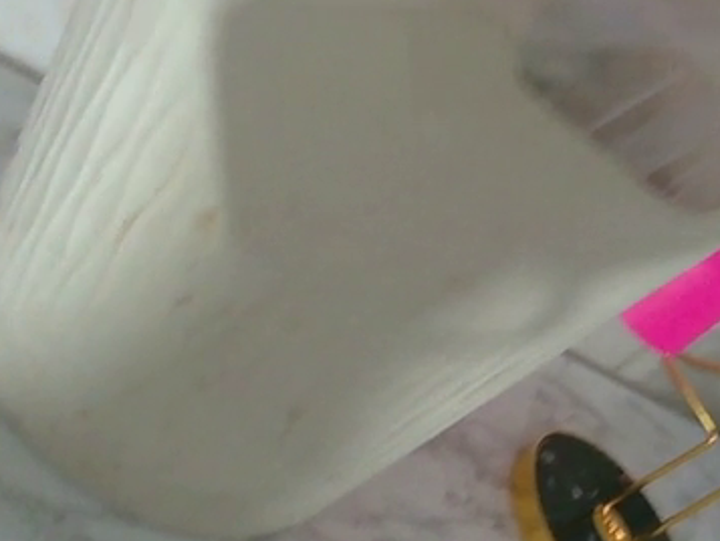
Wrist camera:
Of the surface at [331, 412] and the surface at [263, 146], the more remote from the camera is the surface at [331, 412].
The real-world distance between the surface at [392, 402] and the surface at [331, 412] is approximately 0.023 m.
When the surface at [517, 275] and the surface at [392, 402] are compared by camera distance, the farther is the surface at [392, 402].
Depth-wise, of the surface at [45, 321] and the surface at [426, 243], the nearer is the surface at [426, 243].
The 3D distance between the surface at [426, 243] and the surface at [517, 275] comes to 0.031 m.
